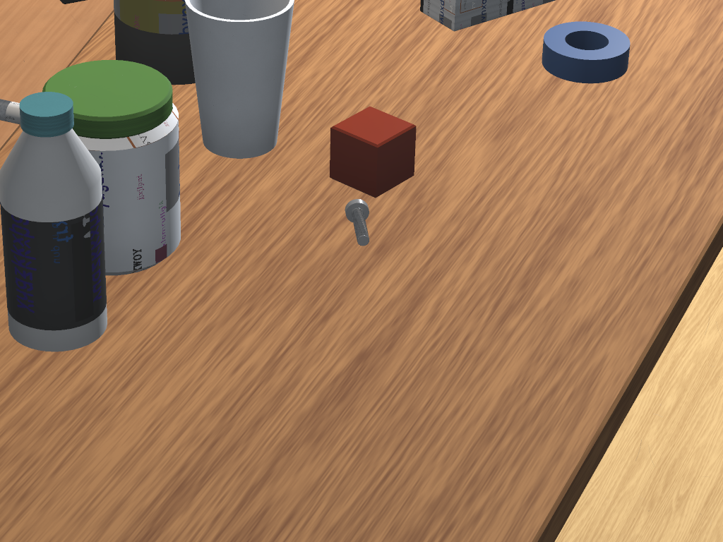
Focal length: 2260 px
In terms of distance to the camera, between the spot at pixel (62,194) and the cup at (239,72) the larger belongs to the cup at (239,72).
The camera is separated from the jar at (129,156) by 1.34 meters.
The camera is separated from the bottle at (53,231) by 1.28 meters.
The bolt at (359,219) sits 1.44 meters from the camera.
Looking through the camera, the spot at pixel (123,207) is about 1.36 meters away.
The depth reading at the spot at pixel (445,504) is 1.21 meters.
